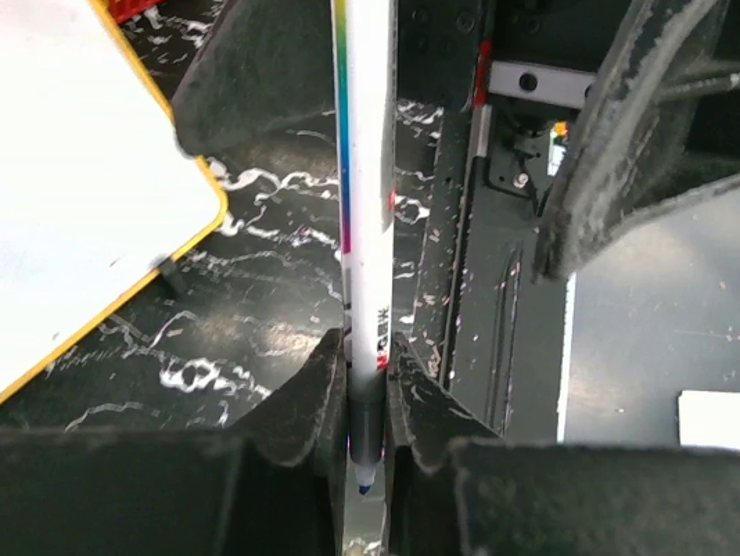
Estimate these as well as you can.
Operator: i need the depth for the point at column 380, row 307
Robot: I'd say 4.3 in.
Operator: Is the point at column 599, row 128 at less than 7 in from the camera? (yes/no)
Robot: yes
Operator: What distance separates the point at column 288, row 196 from the camera?
Robot: 19.0 in.
